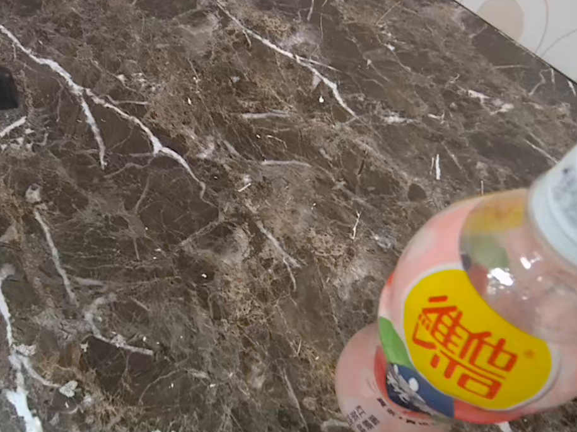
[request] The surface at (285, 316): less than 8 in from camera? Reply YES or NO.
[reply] NO
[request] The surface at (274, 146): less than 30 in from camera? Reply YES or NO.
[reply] YES
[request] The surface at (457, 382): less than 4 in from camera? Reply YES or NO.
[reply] NO
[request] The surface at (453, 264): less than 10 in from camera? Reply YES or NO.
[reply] YES
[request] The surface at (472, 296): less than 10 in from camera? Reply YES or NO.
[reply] YES
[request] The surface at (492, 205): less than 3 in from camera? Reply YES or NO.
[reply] NO
